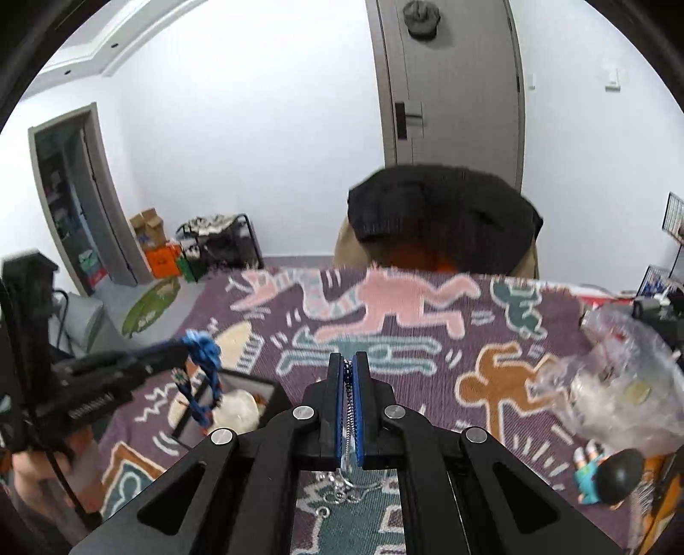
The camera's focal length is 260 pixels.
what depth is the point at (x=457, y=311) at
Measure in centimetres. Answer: 41 centimetres.
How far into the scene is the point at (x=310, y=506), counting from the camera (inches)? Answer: 8 inches.
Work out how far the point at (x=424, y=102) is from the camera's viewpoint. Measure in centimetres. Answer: 116 centimetres.
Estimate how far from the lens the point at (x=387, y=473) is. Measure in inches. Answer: 9 inches.
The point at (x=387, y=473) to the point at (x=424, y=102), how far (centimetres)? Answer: 163 centimetres.
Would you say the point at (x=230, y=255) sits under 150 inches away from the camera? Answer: Yes.
